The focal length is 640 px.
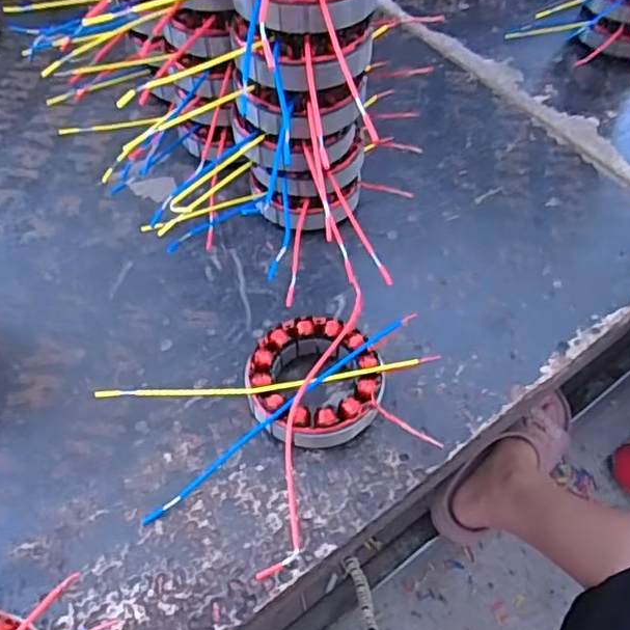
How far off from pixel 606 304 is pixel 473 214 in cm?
13.0

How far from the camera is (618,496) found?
3.104 feet

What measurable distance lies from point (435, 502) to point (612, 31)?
0.543m

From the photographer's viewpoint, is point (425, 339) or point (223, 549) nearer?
point (223, 549)

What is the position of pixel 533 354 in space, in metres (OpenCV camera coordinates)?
(0.158, 0.030, 0.448)

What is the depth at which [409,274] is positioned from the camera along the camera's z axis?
49.4 centimetres

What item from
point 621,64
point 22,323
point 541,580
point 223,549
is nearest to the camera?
point 223,549

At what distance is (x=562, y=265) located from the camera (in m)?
0.496

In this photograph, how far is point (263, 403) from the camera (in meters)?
0.388

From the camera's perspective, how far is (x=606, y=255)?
1.658ft

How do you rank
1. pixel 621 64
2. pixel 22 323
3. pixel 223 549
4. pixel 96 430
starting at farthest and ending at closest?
pixel 621 64, pixel 22 323, pixel 96 430, pixel 223 549

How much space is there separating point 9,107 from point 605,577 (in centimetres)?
68.4

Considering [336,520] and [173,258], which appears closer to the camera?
[336,520]

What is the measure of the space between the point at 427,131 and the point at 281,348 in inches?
11.34

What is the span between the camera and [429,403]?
16.73 inches

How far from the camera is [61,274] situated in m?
0.486

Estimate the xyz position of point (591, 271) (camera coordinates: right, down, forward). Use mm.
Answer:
(219, -32, 496)

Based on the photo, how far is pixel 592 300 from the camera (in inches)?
18.87

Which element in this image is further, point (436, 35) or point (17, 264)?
point (436, 35)

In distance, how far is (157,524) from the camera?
372mm

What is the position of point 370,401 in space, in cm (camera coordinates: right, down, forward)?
(3.6, 5.5, 39.3)

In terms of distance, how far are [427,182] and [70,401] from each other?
336mm

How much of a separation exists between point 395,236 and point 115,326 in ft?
0.745
